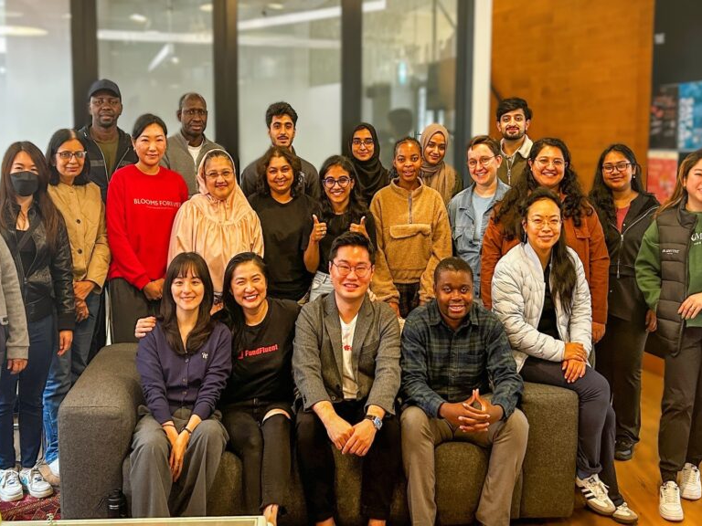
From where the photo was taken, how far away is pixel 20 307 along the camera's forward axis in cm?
294

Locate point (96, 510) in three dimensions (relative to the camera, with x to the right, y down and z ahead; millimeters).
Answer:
(-916, 890, 2727)

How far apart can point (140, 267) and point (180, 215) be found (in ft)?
0.99

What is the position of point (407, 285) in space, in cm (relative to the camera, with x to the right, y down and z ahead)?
(26, 11, 363)

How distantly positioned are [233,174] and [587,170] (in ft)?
12.2

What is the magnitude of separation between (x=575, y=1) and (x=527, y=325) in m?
3.88

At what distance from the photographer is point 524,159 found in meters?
3.86

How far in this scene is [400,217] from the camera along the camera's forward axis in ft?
11.9

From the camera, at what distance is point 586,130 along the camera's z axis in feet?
20.0

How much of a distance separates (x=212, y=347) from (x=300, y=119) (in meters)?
2.72

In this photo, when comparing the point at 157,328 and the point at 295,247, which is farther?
the point at 295,247

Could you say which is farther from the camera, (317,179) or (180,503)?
(317,179)

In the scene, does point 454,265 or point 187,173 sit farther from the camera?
point 187,173

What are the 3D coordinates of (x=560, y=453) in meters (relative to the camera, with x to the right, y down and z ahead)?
(0.83, 0.76, 3.07)

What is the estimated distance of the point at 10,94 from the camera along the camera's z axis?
4.81 metres

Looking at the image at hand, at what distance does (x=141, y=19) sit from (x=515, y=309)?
131 inches

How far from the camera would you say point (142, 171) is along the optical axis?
3.50 m

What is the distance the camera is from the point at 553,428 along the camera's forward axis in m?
3.06

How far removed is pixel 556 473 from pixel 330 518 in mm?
921

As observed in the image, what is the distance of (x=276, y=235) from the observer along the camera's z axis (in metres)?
3.53

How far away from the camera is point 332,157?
3.55m

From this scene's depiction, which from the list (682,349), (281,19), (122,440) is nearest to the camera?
(122,440)

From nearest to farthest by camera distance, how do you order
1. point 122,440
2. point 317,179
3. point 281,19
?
point 122,440, point 317,179, point 281,19
